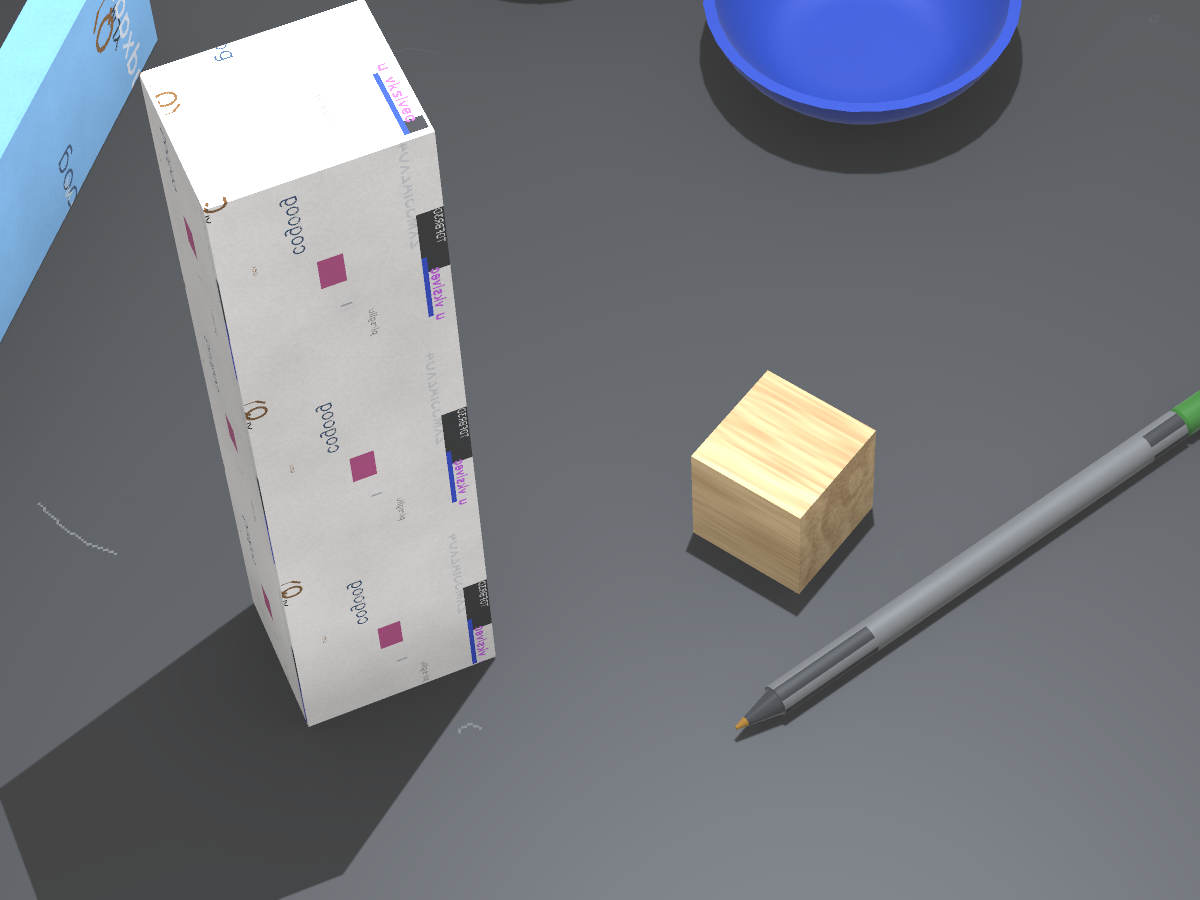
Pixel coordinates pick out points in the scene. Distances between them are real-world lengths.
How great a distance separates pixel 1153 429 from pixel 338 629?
202 millimetres

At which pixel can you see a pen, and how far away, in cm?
(975,563), 78.4 cm

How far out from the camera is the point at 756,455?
77.6 centimetres

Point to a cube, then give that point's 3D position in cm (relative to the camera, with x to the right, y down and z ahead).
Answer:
(783,481), at (4.2, 0.7, 77.2)

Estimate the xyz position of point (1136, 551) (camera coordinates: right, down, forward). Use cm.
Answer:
(12.5, 2.4, 79.3)

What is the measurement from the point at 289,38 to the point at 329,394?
0.07 m

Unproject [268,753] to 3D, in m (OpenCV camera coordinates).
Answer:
(-0.075, 0.069, 0.770)

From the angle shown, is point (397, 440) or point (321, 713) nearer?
point (397, 440)

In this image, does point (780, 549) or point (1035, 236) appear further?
point (1035, 236)

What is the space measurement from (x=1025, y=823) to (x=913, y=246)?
0.548 ft

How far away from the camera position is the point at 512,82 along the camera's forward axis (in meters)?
0.89

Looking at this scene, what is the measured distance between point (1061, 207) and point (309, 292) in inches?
10.44

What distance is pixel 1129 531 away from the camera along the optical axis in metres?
0.80

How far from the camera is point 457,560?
0.75 m

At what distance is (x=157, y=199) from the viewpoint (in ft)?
2.85

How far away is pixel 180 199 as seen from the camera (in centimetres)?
65.5

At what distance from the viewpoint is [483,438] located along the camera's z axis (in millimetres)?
820

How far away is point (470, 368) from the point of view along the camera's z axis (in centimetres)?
83.3
